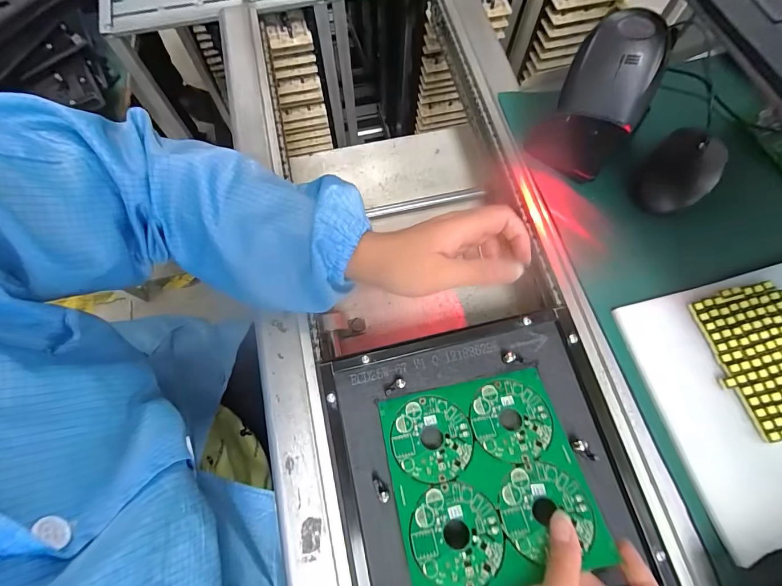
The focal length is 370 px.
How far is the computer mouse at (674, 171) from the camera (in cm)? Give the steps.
Edges: (714, 136), (644, 210)
Physical size ≈ 10.5 cm
Size in the image = √((714 - 644)² + (210 - 136)²) = 102 px
Distance = focal length · physical size / size in the image = 370 · 10.5 / 102 = 38.1 cm
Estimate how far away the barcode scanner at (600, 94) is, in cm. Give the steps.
Edges: (652, 11), (560, 173)
Physical size ≈ 17.2 cm
Size in the image = √((652 - 560)² + (173 - 11)²) = 186 px
Distance = focal length · physical size / size in the image = 370 · 17.2 / 186 = 34.2 cm
